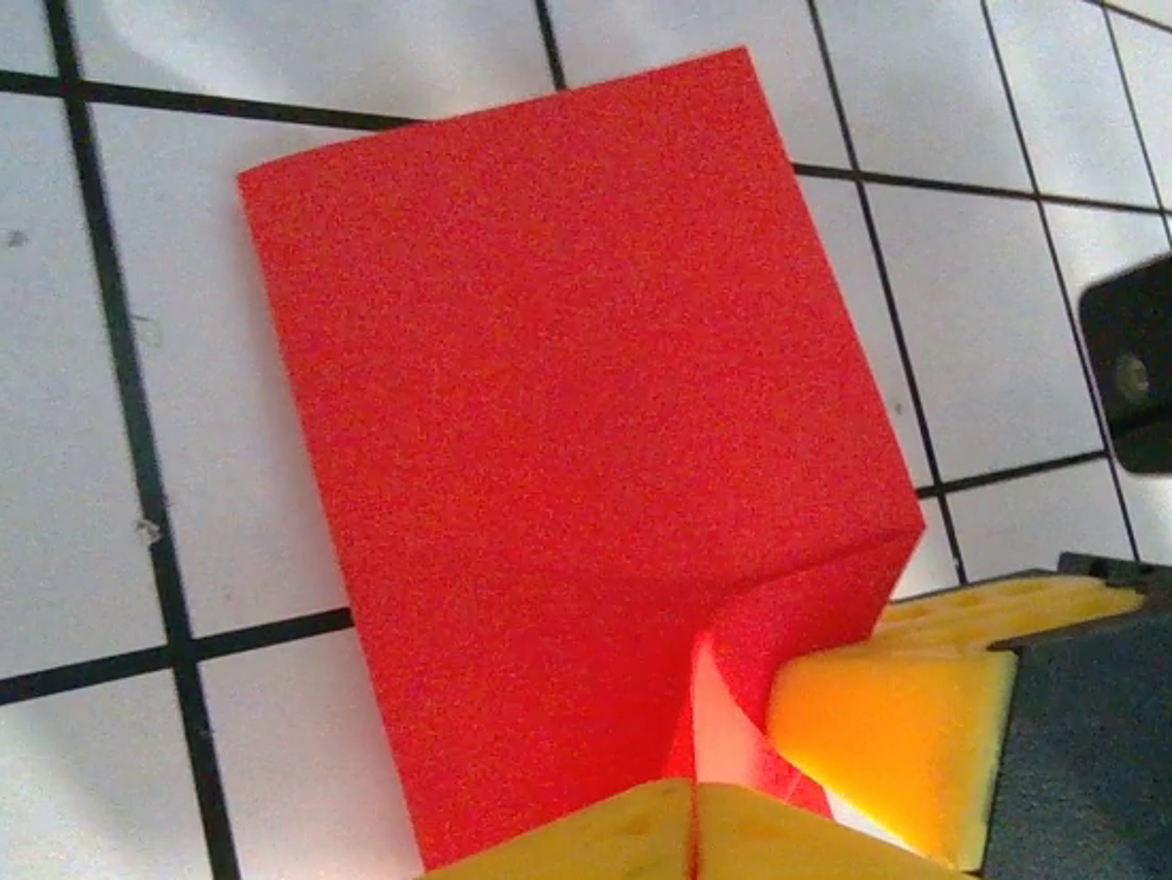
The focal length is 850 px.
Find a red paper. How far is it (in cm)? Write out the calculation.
Position in the image: (608, 463)
Endpoints: (334, 543), (876, 397)
Size in pixels = sqrt((876 - 334)**2 + (543 - 397)**2) = 561 px
True size ~ 9.8 cm
Depth = focal length * true size / size in pixels = 850 * 9.8 / 561 = 14.8 cm
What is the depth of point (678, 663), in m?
0.146
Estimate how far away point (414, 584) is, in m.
0.146
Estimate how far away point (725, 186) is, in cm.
15.5
